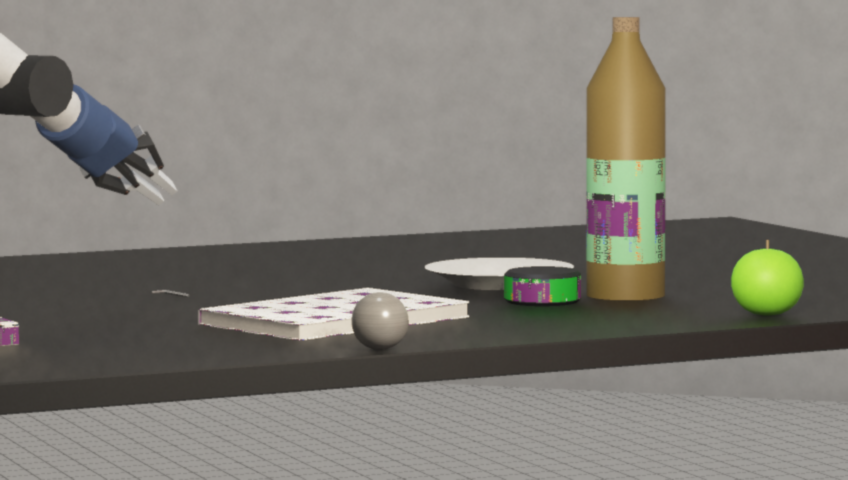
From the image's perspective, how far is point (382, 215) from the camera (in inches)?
253.03

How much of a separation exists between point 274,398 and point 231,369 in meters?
3.638

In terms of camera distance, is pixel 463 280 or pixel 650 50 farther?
pixel 650 50

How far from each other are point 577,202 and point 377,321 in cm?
362.8

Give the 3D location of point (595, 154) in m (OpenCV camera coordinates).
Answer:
(0.190, -0.095, 3.055)

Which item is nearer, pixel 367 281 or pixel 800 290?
pixel 800 290

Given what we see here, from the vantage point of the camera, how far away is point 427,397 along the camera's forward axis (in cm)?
623.7

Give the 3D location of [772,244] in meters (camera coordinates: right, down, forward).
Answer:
(0.453, 0.006, 3.584)

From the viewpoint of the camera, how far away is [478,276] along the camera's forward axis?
3.119 m

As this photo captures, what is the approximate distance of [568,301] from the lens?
301.5 centimetres

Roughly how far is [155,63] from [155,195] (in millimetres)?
3344

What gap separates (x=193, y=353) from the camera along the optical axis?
105.94 inches

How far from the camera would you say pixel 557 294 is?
9.866 ft

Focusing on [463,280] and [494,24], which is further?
[494,24]

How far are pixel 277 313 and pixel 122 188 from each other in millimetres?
435

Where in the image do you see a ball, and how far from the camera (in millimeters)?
[379,320], 2675 millimeters

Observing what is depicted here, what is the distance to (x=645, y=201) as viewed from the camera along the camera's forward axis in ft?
9.997

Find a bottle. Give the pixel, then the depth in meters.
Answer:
[625,171], 3.039 meters

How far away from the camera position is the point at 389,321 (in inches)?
105.39
